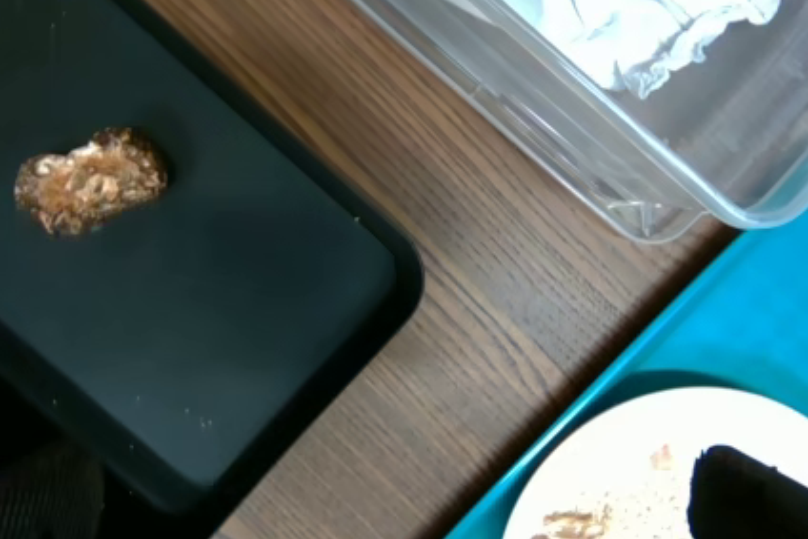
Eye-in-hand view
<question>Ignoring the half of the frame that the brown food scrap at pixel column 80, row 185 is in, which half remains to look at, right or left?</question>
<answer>right</answer>
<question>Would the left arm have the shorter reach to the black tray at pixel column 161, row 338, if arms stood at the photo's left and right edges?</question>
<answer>yes</answer>
